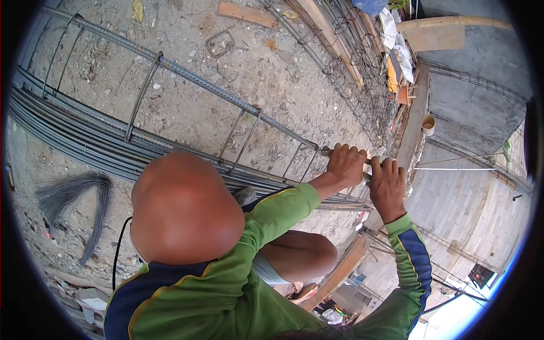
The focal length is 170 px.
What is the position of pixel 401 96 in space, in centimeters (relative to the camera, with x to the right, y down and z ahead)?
(137.8, -49.9, 143.4)

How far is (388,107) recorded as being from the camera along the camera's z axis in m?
1.374

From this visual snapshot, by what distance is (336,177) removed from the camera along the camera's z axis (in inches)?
14.59

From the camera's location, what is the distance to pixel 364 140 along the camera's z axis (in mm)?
1308

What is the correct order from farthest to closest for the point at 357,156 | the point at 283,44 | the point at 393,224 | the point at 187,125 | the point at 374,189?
the point at 283,44 > the point at 187,125 > the point at 357,156 > the point at 374,189 > the point at 393,224

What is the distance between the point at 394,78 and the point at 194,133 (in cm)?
163.1

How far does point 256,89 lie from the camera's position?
62.6cm

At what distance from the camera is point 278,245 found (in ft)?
1.386

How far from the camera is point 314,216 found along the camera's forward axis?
110.2 centimetres

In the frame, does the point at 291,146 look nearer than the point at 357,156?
No

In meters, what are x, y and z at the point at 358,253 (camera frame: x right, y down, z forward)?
(1.210, 1.540, 1.850)

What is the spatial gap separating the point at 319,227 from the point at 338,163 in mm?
1065

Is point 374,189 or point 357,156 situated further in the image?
point 357,156

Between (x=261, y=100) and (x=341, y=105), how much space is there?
1.924 feet

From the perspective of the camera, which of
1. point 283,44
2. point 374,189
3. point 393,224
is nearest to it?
point 393,224

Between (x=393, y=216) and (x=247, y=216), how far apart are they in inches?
11.43

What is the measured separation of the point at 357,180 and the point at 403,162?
2.182 meters

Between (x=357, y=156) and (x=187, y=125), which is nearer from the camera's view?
(x=357, y=156)

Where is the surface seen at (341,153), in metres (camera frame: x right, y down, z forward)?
(0.171, 0.025, 0.407)

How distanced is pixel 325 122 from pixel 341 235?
149.5 centimetres

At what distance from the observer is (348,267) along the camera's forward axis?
1852 millimetres

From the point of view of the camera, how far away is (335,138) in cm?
103.7

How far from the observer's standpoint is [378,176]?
0.339 metres
